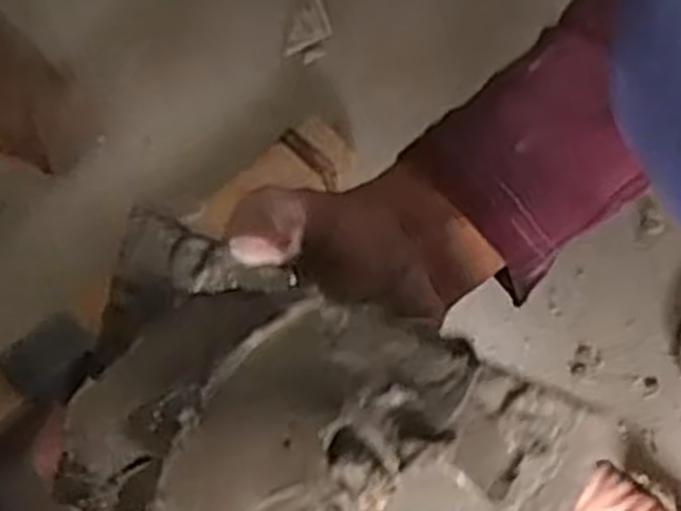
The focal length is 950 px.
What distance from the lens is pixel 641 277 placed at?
52.8 centimetres

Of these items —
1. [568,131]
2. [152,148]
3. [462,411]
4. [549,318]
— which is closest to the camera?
[462,411]

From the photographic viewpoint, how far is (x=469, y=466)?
0.788ft

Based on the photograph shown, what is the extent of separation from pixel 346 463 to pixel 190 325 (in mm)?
63

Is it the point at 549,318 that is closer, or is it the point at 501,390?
the point at 501,390

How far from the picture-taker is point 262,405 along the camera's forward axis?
245 mm

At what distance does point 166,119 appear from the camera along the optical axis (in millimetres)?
583

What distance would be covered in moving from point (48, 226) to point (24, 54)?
95mm

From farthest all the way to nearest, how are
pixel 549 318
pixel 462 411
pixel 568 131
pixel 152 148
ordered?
pixel 152 148 > pixel 549 318 > pixel 568 131 > pixel 462 411

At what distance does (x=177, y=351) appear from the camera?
0.265m

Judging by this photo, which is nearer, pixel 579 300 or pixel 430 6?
pixel 579 300

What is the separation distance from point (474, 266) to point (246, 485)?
165mm

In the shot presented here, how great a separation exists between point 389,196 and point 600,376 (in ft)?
0.711

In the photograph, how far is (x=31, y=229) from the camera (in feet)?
1.802

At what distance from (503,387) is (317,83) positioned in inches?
14.73

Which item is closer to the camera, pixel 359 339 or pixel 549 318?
pixel 359 339

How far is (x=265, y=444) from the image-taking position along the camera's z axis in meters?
0.238

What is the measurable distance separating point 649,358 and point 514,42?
219 millimetres

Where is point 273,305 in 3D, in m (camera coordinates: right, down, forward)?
(-0.018, 0.014, 0.263)

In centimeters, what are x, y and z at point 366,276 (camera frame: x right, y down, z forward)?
(0.9, 0.7, 33.3)

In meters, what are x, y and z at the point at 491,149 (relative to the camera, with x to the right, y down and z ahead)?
(0.058, -0.041, 0.367)

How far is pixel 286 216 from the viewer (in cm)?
28.7

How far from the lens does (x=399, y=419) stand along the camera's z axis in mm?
243
